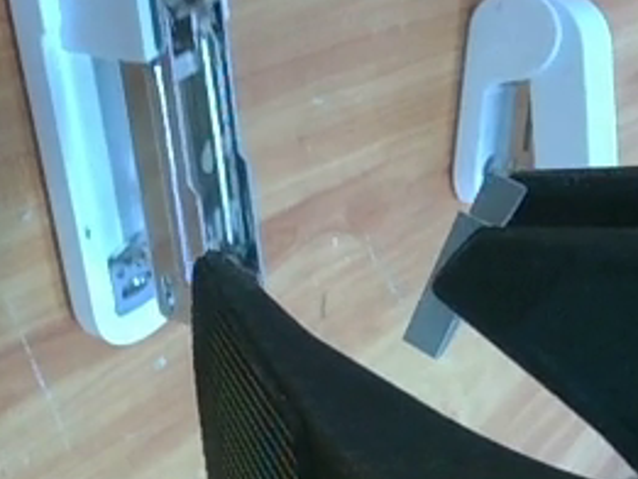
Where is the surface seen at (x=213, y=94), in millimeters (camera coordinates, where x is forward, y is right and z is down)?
(176, -18, -24)

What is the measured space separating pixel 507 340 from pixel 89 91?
7.6cm

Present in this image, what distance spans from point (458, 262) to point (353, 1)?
13.0 centimetres

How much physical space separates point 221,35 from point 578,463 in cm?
37.2

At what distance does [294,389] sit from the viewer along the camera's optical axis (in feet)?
0.317

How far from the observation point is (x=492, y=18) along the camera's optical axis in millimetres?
315

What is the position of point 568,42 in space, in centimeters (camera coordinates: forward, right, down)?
(30.8, 6.6, -5.5)

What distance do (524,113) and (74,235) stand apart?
0.175 meters

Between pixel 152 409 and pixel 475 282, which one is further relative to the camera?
pixel 152 409

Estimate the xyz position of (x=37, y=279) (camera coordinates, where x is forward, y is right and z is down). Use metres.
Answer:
(0.192, -0.052, 0.008)

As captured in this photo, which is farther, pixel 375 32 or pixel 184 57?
pixel 375 32

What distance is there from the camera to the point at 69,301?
0.656 feet

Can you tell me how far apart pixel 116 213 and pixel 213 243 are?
19 millimetres

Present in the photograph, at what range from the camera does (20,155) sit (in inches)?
7.12

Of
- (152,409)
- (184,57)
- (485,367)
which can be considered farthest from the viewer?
(485,367)

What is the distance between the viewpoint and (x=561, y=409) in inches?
18.28

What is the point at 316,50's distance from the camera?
254 mm

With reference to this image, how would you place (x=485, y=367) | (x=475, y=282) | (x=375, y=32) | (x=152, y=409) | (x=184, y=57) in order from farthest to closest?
(x=485, y=367)
(x=375, y=32)
(x=152, y=409)
(x=184, y=57)
(x=475, y=282)

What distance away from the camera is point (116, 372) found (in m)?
0.218

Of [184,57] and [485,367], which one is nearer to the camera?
[184,57]

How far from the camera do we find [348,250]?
0.951 feet

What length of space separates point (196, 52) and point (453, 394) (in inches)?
8.84

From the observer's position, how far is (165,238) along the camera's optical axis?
187 mm
